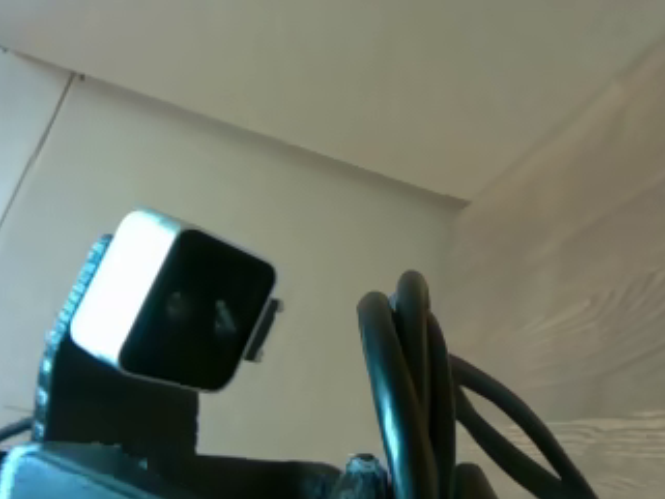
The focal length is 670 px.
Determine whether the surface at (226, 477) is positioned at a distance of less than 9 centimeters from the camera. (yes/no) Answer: No.
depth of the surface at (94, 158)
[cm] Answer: 107.9
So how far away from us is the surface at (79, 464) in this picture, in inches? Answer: 5.7
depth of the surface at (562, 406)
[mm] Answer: 650
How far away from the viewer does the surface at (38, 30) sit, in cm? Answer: 100.2
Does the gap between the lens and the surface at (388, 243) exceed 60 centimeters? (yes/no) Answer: Yes.
